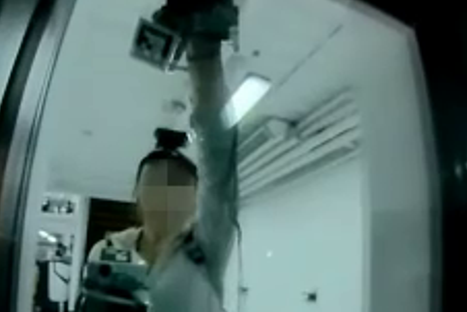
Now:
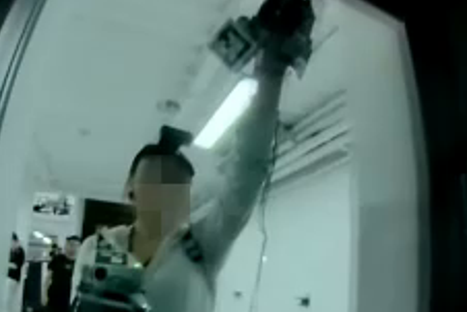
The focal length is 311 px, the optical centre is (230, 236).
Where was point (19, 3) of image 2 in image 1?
[46, 24]
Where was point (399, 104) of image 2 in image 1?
[410, 109]
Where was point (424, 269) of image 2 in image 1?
[436, 271]
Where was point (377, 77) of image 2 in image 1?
[387, 81]
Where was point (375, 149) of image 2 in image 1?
[386, 153]
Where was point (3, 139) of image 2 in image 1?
[33, 159]
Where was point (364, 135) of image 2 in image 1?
[375, 139]
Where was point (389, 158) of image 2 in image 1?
[400, 162]
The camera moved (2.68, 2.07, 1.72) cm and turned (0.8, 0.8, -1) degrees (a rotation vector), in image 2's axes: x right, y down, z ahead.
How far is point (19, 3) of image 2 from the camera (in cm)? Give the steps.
Same point in image 1: (46, 24)
Lens distortion: too large to triangulate
Depth ≈ 23.2 cm
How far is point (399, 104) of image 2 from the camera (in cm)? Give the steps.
Same point in image 1: (410, 109)
Lens distortion: too large to triangulate
Depth ≈ 58.4 cm
